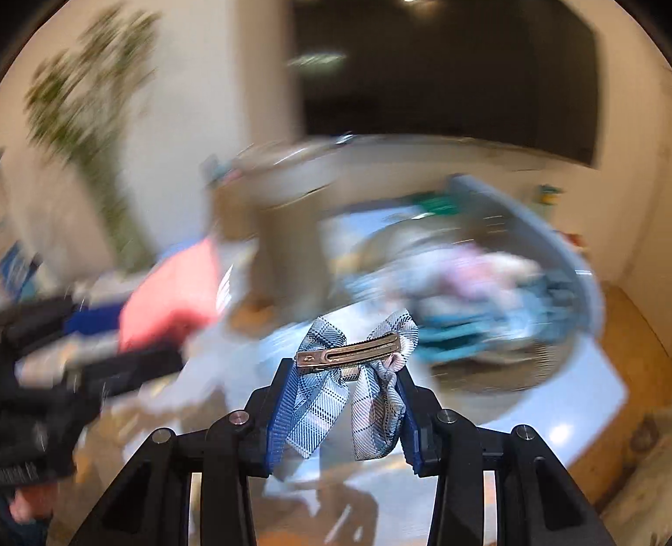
the round grey-blue basket seen at (567, 258) depth	28.4 centimetres
the metal hair clip seen at (349, 355) camera depth	11.3 centimetres
the metal hair clip seen at (349, 355) to the point at (501, 315) dist	18.2 centimetres
far object the point at (371, 423) vs the point at (516, 106)	The point at (516, 106)
distance camera to the point at (303, 93)	34.1 centimetres
range offset the point at (501, 315) behind the point at (371, 421)	12.3 centimetres
camera depth of the point at (373, 493)	15.9 centimetres
